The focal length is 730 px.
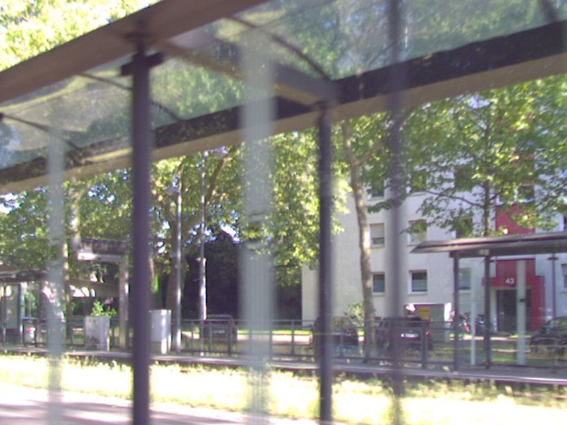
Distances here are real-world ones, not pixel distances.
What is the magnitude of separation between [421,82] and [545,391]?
394 inches

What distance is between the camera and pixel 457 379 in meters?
12.4

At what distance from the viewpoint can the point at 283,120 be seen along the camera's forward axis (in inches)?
114

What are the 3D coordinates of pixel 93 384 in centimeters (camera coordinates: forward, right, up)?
(1359, -363, -319)

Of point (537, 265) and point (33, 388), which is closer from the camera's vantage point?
point (33, 388)

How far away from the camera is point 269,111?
2.82 metres

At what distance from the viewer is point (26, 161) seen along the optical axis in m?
6.65

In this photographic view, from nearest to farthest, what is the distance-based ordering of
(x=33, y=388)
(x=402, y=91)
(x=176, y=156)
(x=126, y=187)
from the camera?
(x=402, y=91)
(x=126, y=187)
(x=176, y=156)
(x=33, y=388)

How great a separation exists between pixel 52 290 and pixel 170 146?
196 centimetres

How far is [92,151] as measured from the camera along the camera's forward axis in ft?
19.6

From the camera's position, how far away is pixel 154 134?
340cm

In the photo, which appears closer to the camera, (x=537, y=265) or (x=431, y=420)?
(x=431, y=420)

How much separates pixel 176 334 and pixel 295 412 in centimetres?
1083

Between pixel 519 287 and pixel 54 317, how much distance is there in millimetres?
12857

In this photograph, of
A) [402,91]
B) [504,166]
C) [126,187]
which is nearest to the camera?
[402,91]

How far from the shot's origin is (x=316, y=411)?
9885 mm

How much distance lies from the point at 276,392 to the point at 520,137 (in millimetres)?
16124

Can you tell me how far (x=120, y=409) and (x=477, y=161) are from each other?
32548 mm

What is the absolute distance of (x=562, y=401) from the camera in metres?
10.8

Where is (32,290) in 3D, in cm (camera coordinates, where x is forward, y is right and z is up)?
(370, -129, -39)

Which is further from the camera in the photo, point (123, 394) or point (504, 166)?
point (504, 166)

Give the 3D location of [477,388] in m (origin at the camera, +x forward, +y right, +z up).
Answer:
(11.89, 3.17, -2.80)

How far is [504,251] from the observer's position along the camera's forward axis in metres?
15.2
